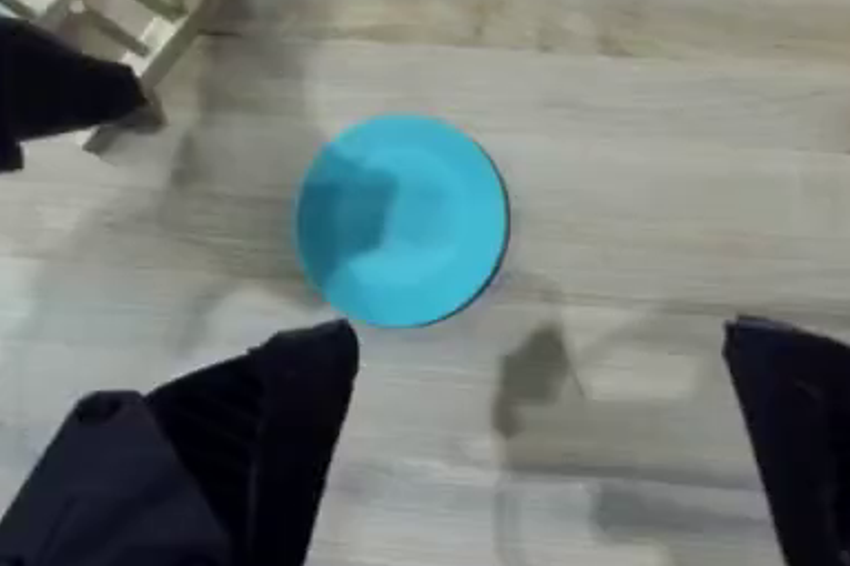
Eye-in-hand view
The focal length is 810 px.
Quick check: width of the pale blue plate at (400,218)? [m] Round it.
A grasp on the pale blue plate at (400,218) requires a jaw opening of about 0.11 meters.
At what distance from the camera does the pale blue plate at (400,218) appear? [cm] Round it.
The camera sees the pale blue plate at (400,218) at a depth of 44 centimeters.
